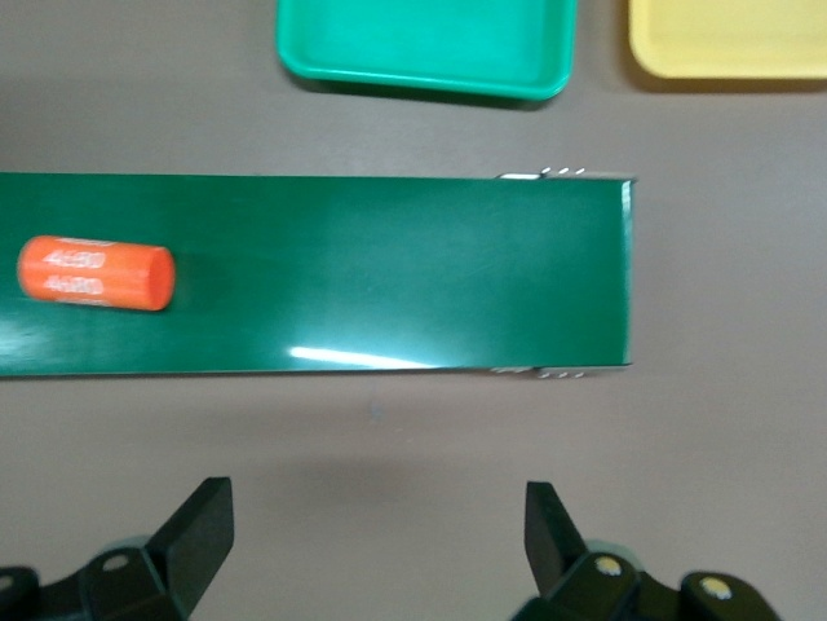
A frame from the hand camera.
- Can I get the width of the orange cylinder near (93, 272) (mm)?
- I'd say 43mm.
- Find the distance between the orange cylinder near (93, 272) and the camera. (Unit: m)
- Roughly 0.322m from the viewpoint.
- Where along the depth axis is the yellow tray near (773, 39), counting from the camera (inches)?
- Its depth is about 18.3in.
